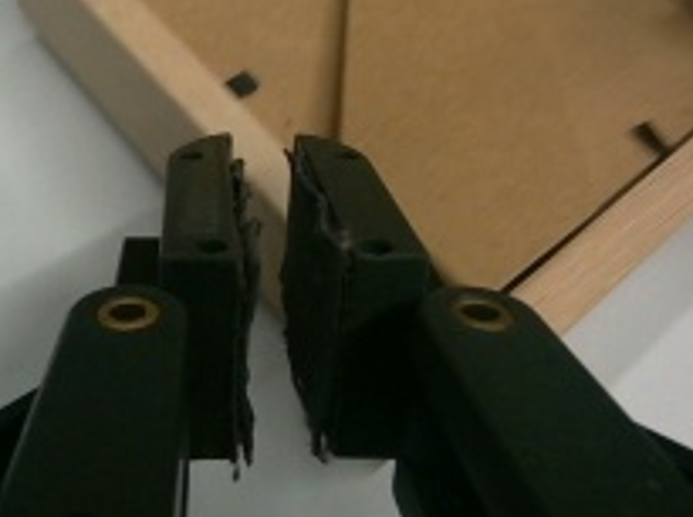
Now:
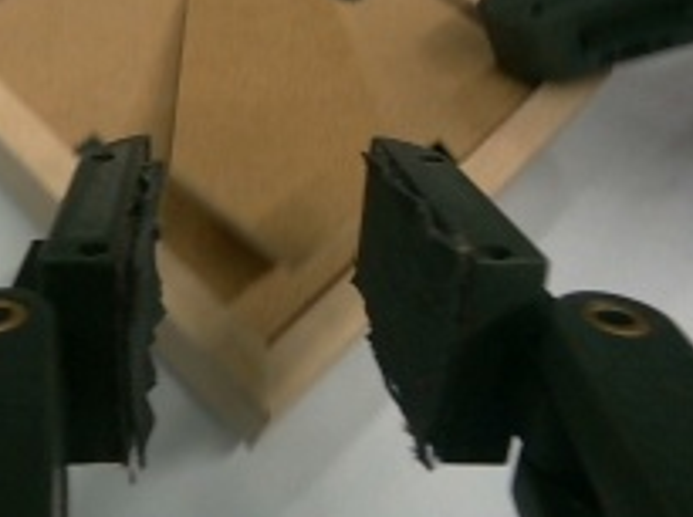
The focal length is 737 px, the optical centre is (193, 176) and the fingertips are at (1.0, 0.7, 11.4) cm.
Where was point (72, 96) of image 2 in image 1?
[221, 29]
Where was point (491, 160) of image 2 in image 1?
out of view
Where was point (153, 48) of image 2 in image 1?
out of view
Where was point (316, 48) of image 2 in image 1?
[493, 13]
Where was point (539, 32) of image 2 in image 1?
out of view
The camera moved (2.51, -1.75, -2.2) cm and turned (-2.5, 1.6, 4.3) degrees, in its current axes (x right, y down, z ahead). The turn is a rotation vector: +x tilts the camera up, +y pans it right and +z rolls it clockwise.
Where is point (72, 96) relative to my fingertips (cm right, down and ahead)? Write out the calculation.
Match in image 1: (221, 29)
Lens distortion: small
Corrected for the turn = (221, 29) rotated by (2.5, -1.6, -4.3) degrees = (188, -6)
Parallax in x = 188 - 72 = 116 px
Pixels from centre = 188 - 193 = -5 px
Depth = (focal length × move right - pixels from centre × move ahead) / parallax = (737 × 2.51 - (-5) × (-2.2)) / 116 = (1849.87 - 11) / 116 = 1838.87 / 116 = 15.9 cm
Right of the camera = (x - centre x) × depth / focal length = (72 - 193) × 15.9 / 737 = -2.6 cm
Down from the camera = (y - centre y) × depth / focal length = (96 - 176) × 15.9 / 737 = -1.7 cm
From the fingertips = (right, down, depth) - fingertips = (-2.6, -1.7, 15.9) - (1.0, 0.7, 11.4) = (-3.6, -2.4, 4.5) cm
Between the fingers? no
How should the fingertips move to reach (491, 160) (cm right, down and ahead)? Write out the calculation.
Match in image 1: out of view, so can't triangulate
Depth by eye ≈ 15.5 cm
Right of the camera = (x - centre x) × depth / focal length = (491 - 193) × 15.5 / 737 = 6.3 cm
Down from the camera = (y - centre y) × depth / focal length = (160 - 176) × 15.5 / 737 = -0.3 cm
From the fingertips = (right, down, depth) - fingertips = (6.3, -0.3, 15.5) - (1.0, 0.7, 11.4) = (5.3, -1.0, 4.1) cm
Between the fingers? no
